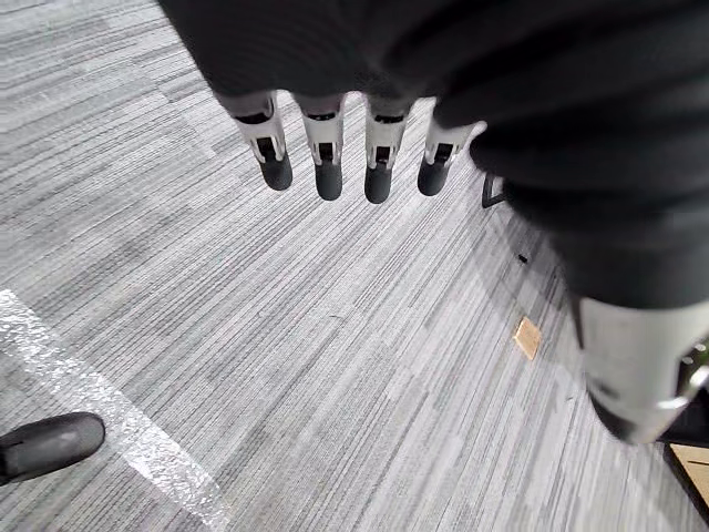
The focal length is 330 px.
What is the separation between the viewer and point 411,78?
0.065 metres

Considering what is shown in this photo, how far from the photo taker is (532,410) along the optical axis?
39.88 inches

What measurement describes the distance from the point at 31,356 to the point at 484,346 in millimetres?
945

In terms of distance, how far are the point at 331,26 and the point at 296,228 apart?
662 mm

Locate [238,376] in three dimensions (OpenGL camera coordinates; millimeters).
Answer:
(-218, -174, -586)

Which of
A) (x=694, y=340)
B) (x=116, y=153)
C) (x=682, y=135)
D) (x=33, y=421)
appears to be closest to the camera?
(x=682, y=135)

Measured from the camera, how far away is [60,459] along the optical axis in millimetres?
427

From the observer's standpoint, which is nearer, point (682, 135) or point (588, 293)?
point (682, 135)

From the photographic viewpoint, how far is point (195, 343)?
0.565m

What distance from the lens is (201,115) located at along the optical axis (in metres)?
0.662

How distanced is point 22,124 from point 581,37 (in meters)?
0.766

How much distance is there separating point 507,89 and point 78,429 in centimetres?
60.9

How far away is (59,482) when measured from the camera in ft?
1.473

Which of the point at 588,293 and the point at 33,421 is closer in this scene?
the point at 588,293

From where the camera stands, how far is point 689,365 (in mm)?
86

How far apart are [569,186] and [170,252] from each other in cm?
63.8

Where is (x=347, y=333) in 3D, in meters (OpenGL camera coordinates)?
(-0.035, -0.121, -0.716)

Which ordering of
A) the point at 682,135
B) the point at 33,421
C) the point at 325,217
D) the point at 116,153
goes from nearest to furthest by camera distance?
1. the point at 682,135
2. the point at 33,421
3. the point at 116,153
4. the point at 325,217

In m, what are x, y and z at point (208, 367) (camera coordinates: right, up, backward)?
(-0.262, -0.154, -0.567)

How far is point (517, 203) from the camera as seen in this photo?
79 mm

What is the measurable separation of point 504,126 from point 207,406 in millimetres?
615

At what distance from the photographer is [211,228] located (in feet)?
2.040

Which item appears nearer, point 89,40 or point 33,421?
point 33,421
